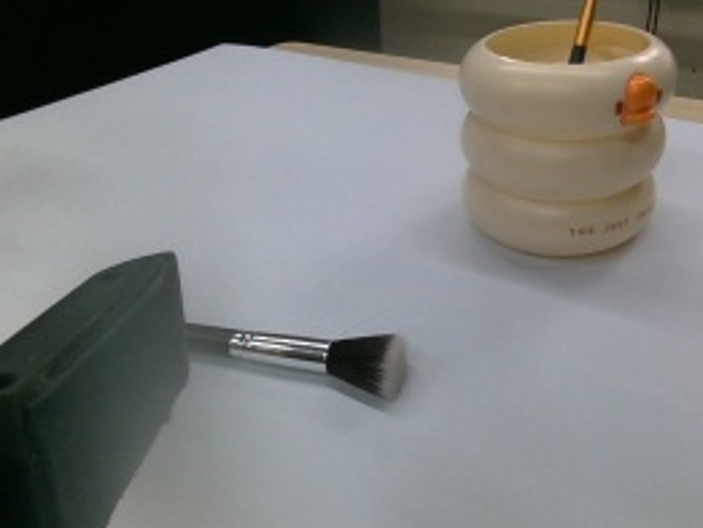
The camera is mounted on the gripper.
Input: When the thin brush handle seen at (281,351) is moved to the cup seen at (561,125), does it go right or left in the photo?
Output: Right
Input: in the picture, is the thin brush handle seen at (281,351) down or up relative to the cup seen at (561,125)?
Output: Down
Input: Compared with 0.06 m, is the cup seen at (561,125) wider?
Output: Yep
